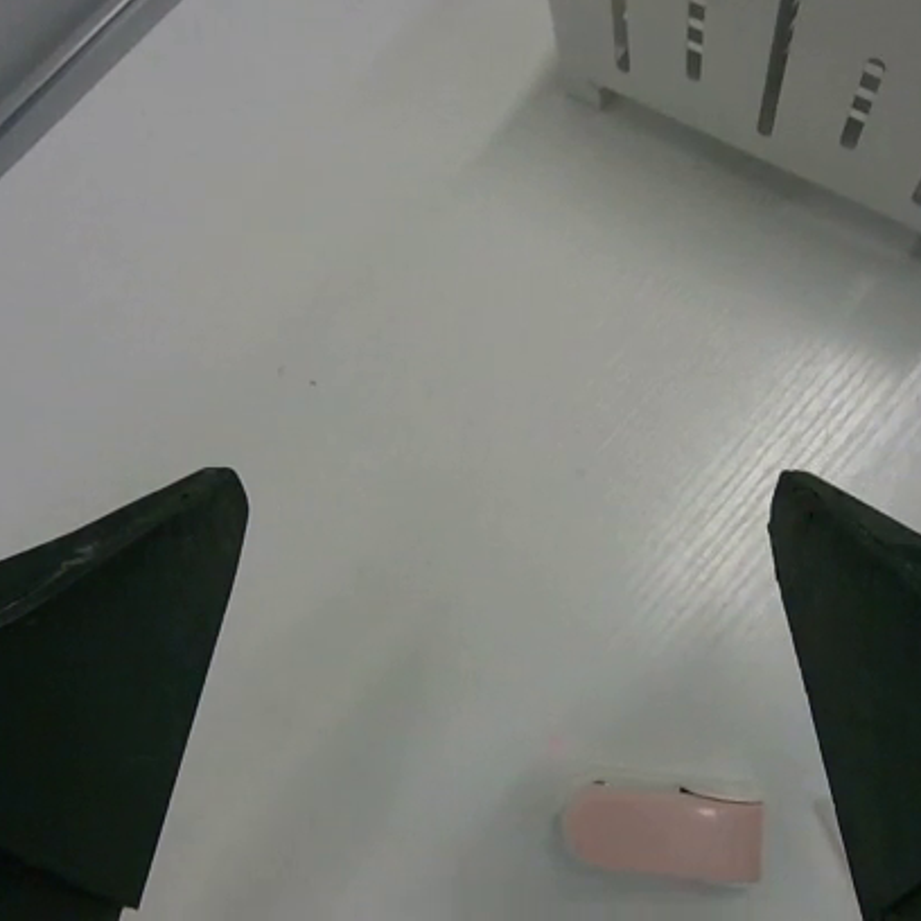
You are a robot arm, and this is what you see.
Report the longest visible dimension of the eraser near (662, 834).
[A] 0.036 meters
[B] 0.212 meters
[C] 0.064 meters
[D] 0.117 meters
C
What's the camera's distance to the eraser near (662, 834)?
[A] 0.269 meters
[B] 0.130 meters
A
